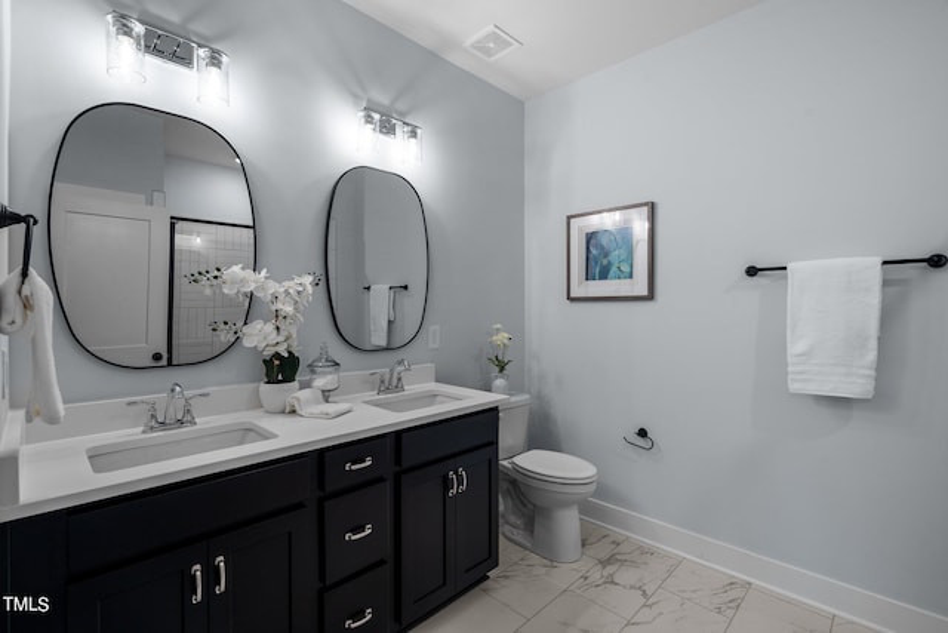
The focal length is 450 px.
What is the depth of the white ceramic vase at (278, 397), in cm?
174.1
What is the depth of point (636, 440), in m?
2.546
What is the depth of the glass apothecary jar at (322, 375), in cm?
193.8
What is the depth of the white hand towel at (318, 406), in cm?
173.0
